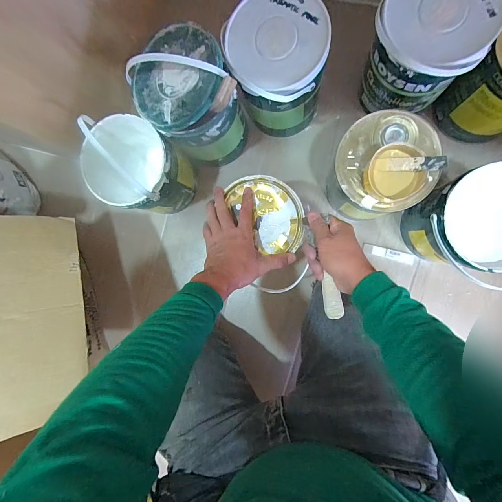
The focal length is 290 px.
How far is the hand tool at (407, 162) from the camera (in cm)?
43.9
